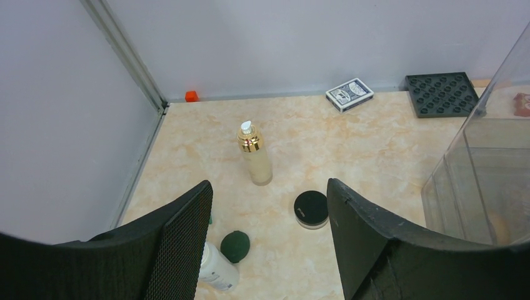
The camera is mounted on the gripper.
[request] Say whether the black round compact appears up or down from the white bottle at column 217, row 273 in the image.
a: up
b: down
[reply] a
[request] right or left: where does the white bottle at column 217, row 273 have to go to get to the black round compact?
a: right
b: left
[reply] a
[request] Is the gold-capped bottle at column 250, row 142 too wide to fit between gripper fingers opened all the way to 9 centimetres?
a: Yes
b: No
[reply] b
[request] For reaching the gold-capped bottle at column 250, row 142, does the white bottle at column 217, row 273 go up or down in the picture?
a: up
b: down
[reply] a
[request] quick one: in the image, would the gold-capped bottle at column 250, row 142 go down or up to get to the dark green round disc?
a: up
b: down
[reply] b
